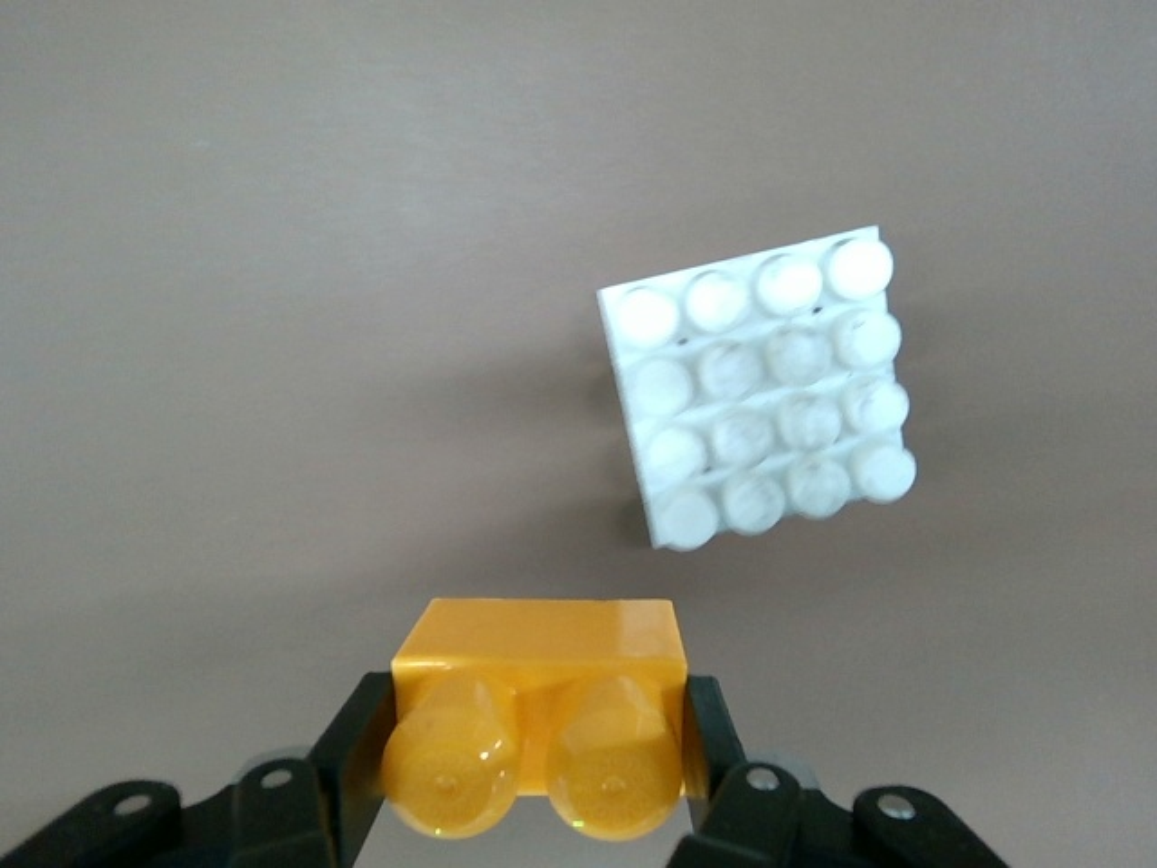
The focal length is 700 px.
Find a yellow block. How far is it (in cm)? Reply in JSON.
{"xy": [528, 697], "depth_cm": 14.4}
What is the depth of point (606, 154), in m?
0.305
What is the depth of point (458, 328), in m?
0.320
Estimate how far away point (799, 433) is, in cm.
31.8
